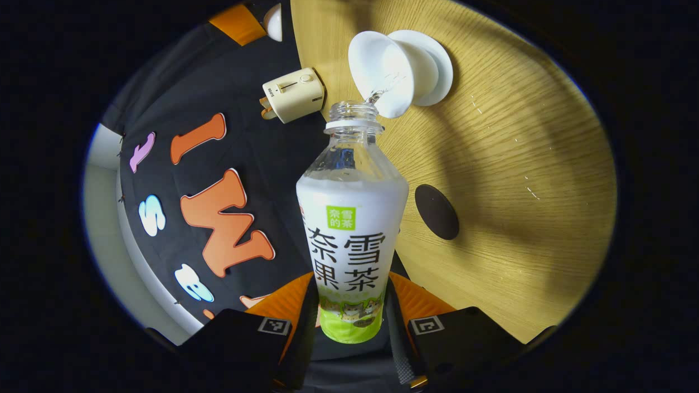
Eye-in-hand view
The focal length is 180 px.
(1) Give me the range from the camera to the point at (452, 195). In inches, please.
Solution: 8.0
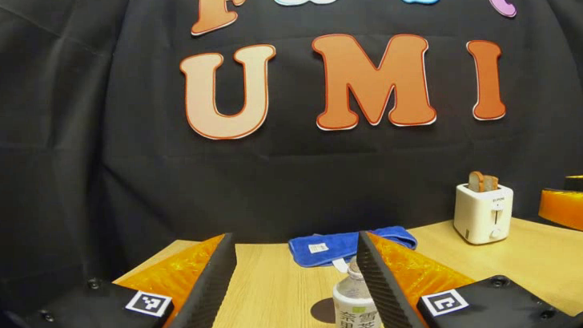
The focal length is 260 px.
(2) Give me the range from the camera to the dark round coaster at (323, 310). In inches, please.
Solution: 16.3
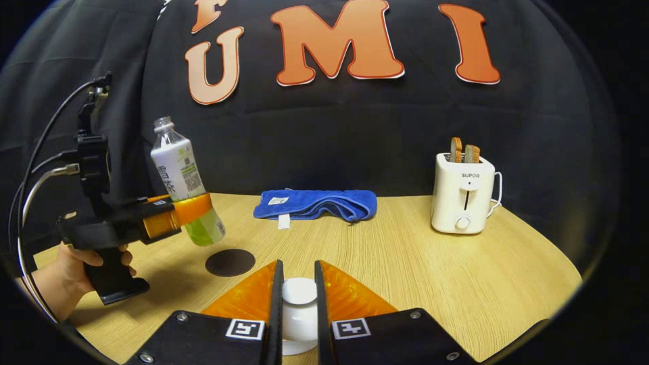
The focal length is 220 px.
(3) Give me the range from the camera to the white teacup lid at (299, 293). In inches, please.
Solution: 4.5
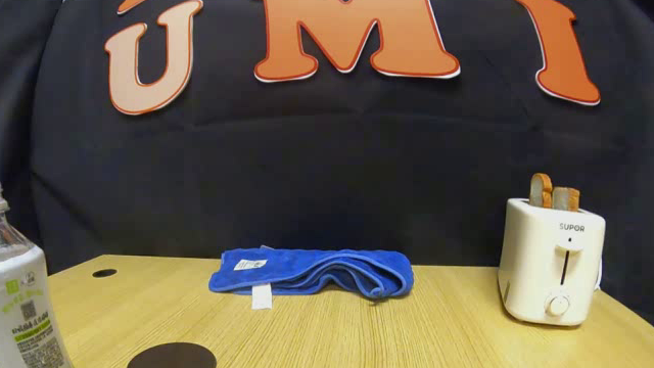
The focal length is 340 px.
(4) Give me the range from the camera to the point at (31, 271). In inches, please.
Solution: 3.9
